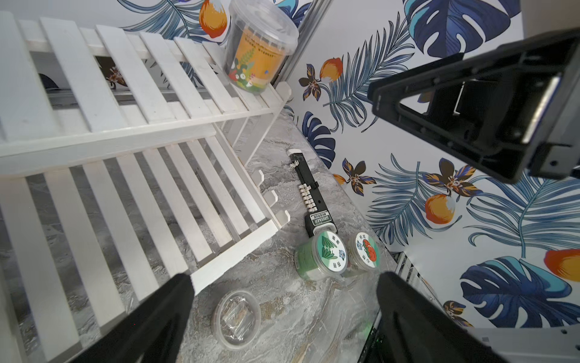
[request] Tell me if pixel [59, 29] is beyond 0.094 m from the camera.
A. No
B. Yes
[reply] B
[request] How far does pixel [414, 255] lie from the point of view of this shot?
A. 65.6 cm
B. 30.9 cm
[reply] A
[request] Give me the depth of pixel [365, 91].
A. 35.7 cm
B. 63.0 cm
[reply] B
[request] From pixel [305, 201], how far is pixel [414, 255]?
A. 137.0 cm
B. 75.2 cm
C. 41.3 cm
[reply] C
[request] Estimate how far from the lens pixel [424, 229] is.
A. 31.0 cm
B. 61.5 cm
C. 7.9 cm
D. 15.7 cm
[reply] B
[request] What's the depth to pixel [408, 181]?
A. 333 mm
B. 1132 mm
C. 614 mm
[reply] C
